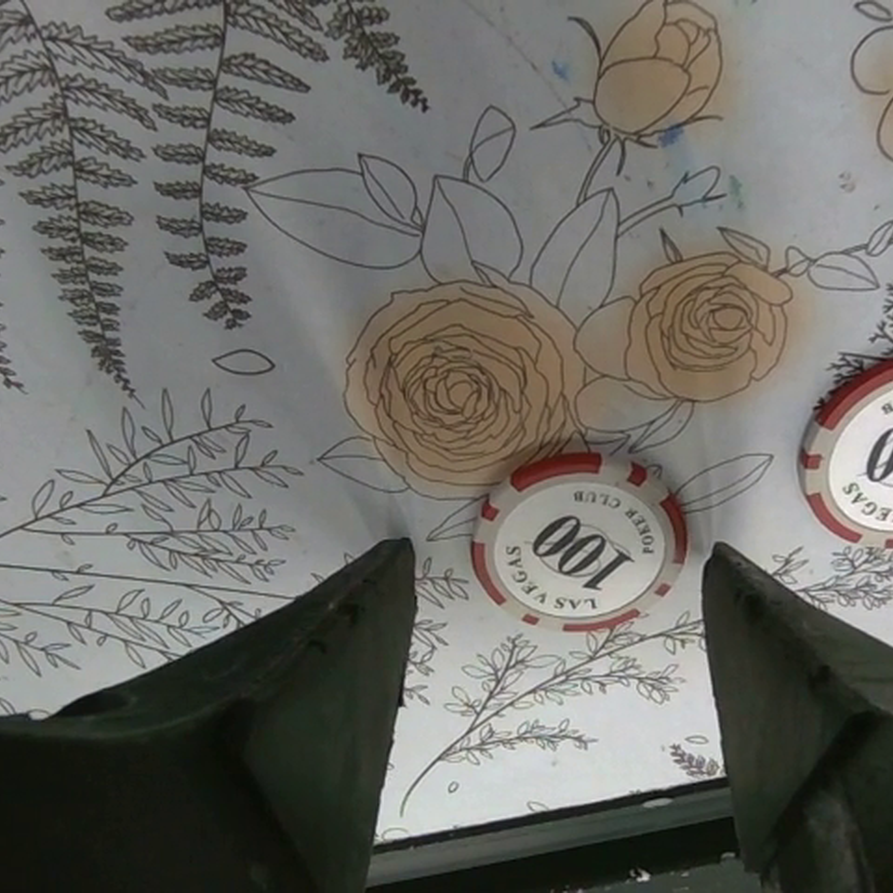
the red-and-white chip at column 581, row 531 aperture needed (metres): 0.04
the red-and-white chip at column 581, row 531 z-depth (metres): 0.15
